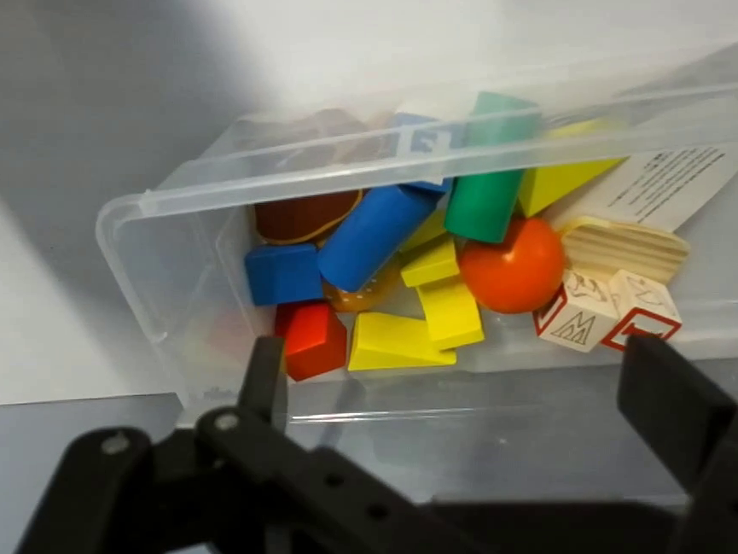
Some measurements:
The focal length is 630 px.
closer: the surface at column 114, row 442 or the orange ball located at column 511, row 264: The surface at column 114, row 442
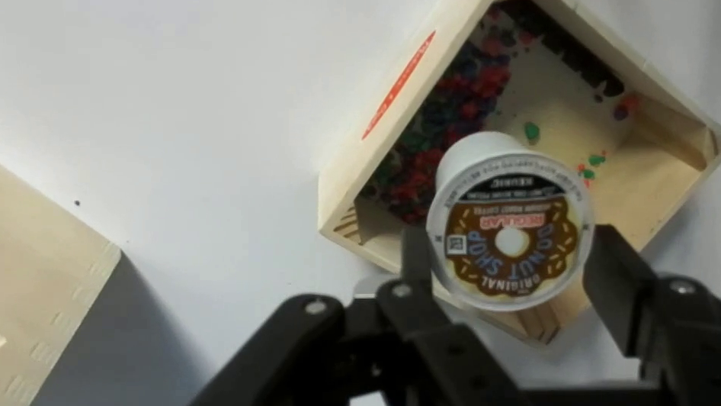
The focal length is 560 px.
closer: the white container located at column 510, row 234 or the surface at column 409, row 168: The white container located at column 510, row 234
